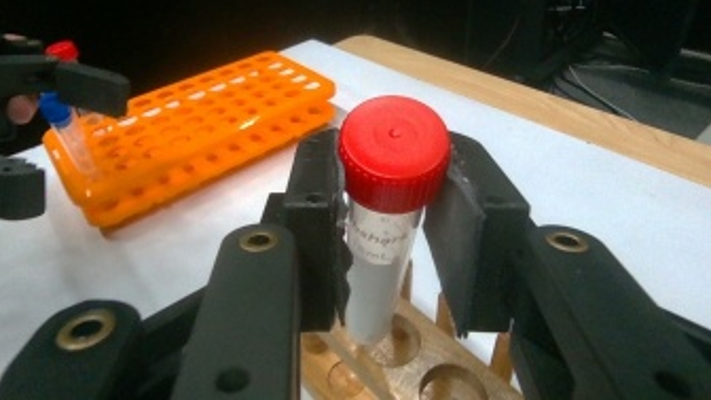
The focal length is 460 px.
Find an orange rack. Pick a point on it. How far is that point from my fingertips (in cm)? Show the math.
Where the fingertips would meet: at (376, 172), depth ≈ 11.2 cm
Orange rack: at (202, 125), depth ≈ 39.3 cm
Ahead = object depth − fingertip depth = 39.3 − 11.2 = 28.1 cm
Right of the fingertips ≈ -12.6 cm
Down from the fingertips ≈ -2.3 cm
Distance = √(ahead² + right² + down²) = √(28.1² + (-12.6)² + (-2.3)²) = 30.9 cm
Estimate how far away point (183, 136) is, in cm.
38.1
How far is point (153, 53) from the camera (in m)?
1.066
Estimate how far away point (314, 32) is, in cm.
153.0
